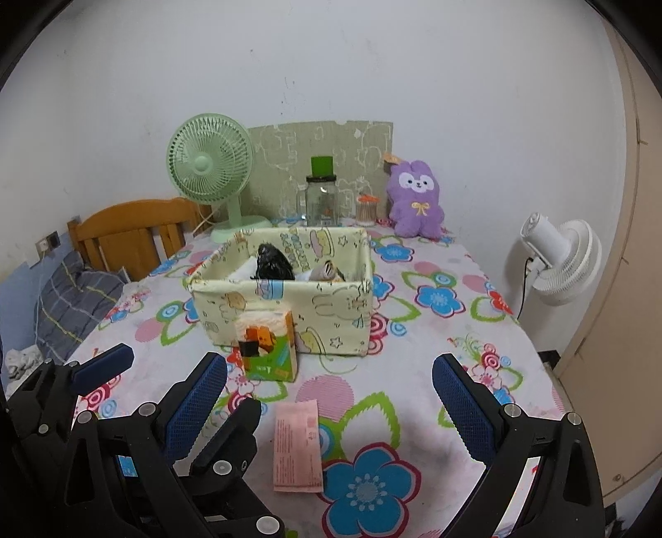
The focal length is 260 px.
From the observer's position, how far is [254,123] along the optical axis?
0.603 m

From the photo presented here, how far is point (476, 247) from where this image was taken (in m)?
0.729

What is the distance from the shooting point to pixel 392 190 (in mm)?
596

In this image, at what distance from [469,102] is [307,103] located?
463 mm

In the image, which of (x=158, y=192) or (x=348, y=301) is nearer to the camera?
(x=348, y=301)

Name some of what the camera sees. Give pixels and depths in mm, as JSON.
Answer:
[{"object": "tissue pack", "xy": [269, 346], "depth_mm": 235}, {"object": "black bag", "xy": [271, 265], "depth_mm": 290}, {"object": "pink packet", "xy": [298, 447], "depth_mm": 182}]

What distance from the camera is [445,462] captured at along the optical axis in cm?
16.4

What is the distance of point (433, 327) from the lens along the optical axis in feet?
1.037

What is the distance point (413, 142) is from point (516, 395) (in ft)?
2.116

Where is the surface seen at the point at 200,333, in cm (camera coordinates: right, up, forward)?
(-17.9, -7.0, 32.1)

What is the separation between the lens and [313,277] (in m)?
0.310

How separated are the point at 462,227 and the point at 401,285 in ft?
1.493

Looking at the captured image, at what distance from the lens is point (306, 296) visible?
24.0cm

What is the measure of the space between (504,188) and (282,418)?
0.830 meters

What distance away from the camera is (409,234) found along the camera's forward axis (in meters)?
0.578

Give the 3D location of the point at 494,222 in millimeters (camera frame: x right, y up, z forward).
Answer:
(530, 198, 677)

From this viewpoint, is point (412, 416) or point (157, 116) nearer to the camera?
point (412, 416)

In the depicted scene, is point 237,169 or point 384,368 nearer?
point 384,368
